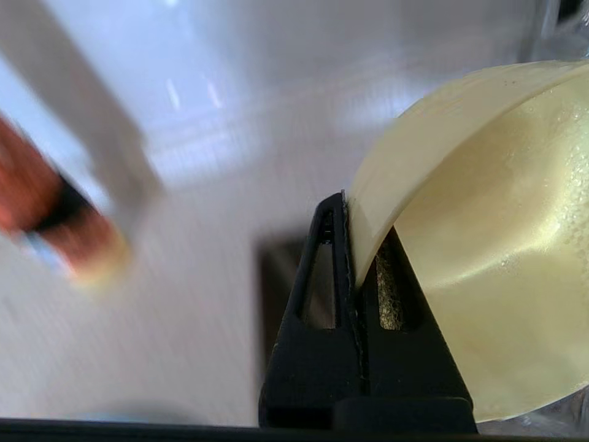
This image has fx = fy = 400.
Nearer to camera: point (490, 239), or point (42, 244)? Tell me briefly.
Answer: In the comparison between point (490, 239) and point (42, 244), the closer to the camera is point (490, 239).
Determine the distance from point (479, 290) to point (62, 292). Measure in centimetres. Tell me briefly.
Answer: Going straight from point (479, 290) to point (62, 292) covers 34.8 cm.
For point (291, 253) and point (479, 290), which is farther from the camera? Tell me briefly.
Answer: Comparing point (479, 290) and point (291, 253), the more distant object is point (291, 253).
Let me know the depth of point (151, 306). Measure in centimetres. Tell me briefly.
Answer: The range from the camera to point (151, 306) is 31.9 cm.
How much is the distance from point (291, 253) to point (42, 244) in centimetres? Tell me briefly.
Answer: The Euclidean distance from point (291, 253) to point (42, 244) measures 18.4 cm.
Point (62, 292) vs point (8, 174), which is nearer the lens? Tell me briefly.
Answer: Point (62, 292) and point (8, 174) differ in depth, and the closer of them is point (8, 174).
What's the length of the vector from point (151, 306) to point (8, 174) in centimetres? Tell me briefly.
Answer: The Euclidean distance from point (151, 306) to point (8, 174) measures 13.4 cm.
